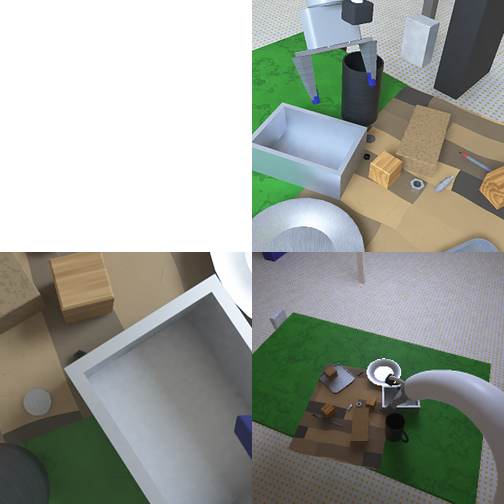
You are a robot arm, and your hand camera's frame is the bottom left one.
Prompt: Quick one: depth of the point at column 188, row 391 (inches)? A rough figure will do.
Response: 9 in

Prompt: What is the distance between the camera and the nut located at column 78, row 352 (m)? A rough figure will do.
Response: 0.22 m

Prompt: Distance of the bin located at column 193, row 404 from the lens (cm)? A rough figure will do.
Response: 22 cm

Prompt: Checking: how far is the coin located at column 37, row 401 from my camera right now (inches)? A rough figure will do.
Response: 8 in

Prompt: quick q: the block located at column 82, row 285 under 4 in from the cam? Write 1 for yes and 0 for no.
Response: 0

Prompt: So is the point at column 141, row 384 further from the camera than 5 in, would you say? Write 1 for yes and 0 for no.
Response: 1

